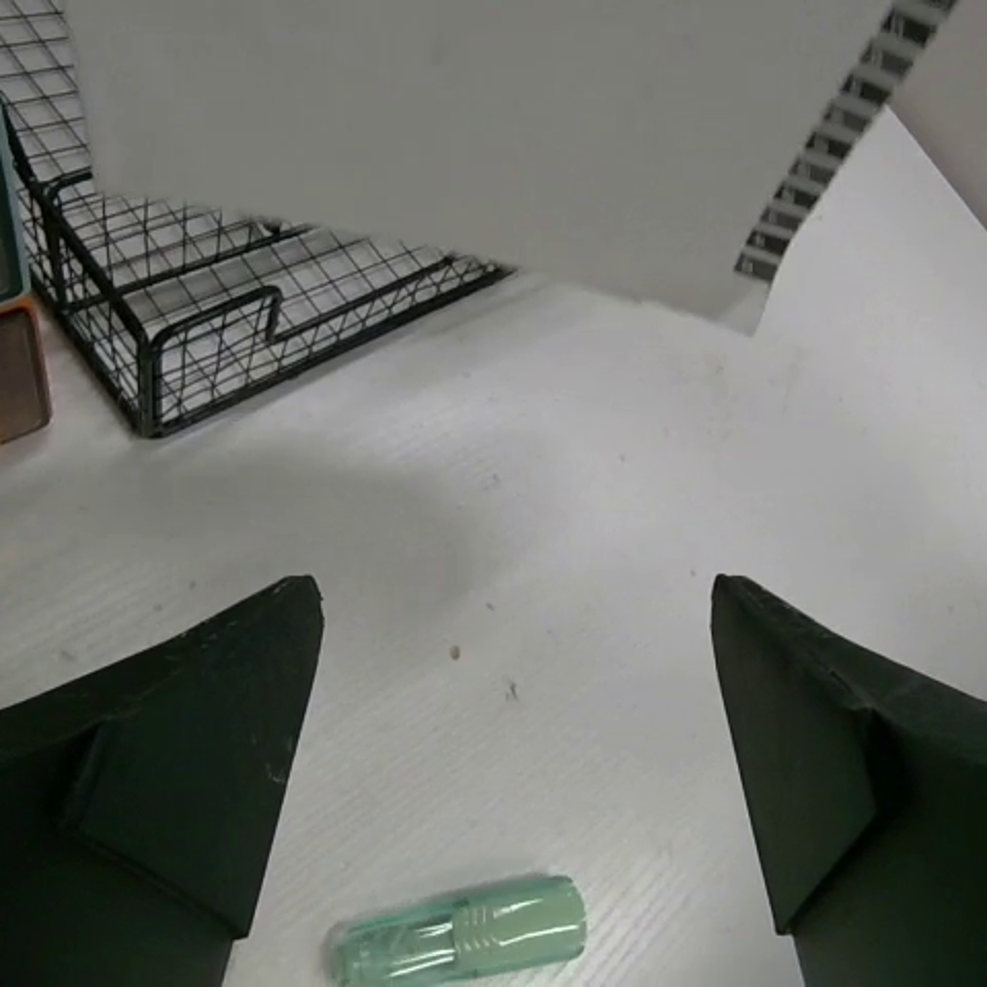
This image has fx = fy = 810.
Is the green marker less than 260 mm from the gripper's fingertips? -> Yes
